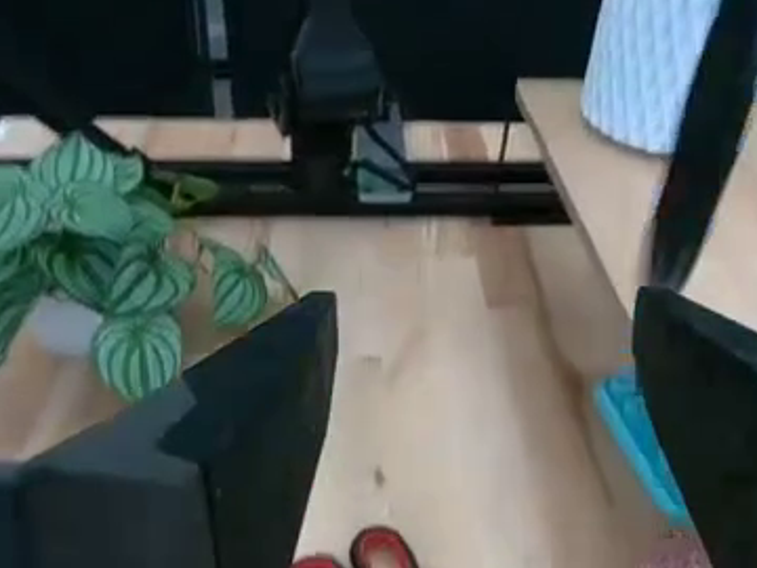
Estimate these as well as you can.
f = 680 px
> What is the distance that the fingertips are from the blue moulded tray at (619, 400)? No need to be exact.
379 mm.
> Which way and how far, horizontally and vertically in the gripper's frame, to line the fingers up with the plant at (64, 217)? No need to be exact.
220 mm to the left, 94 mm down.
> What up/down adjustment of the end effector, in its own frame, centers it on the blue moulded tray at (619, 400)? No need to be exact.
226 mm down.
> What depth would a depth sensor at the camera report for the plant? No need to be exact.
400 mm.
